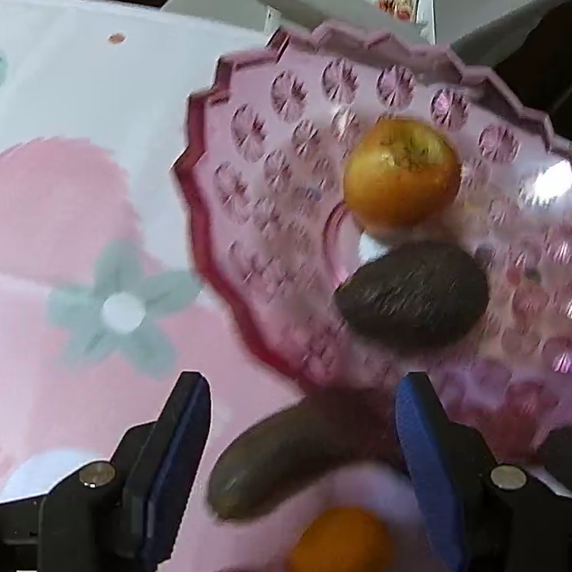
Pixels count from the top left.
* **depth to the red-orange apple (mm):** 250
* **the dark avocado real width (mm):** 70
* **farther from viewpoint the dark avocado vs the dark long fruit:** dark avocado
